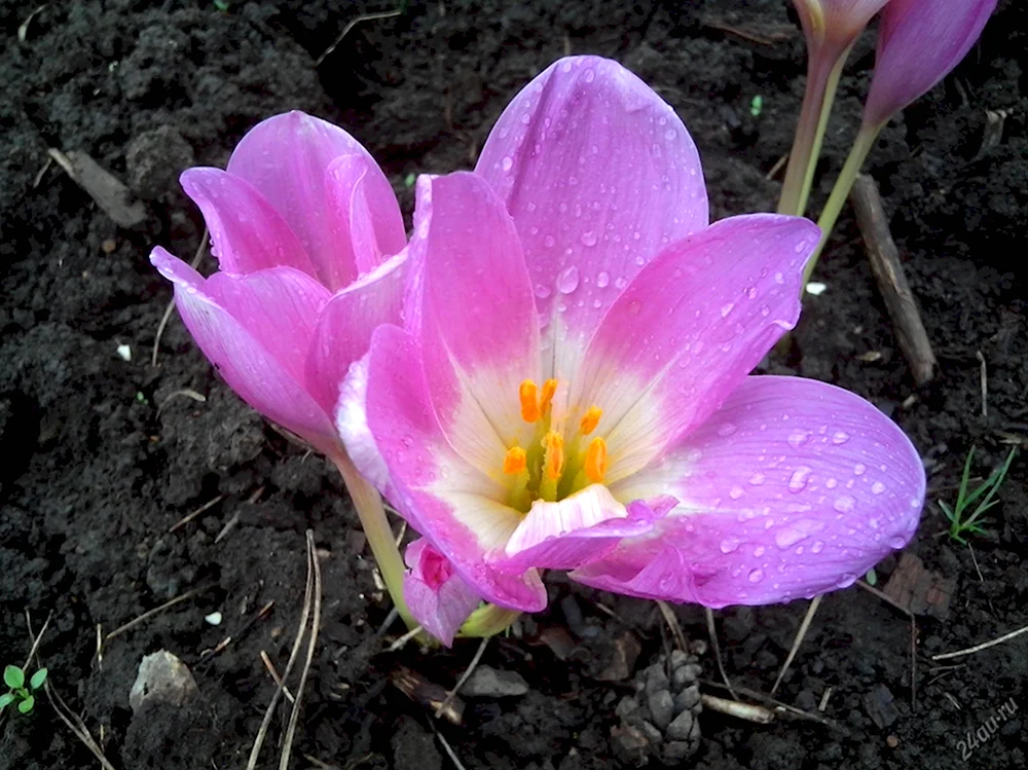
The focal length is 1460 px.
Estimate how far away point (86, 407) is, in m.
0.335
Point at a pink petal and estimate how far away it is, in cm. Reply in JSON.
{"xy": [771, 501], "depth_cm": 24.3}
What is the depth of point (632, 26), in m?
0.401
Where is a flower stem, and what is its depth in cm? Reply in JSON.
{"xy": [377, 534], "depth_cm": 27.9}
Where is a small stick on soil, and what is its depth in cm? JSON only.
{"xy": [891, 279], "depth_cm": 36.0}
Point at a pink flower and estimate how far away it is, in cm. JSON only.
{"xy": [617, 373], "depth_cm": 26.6}
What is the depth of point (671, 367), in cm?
25.7
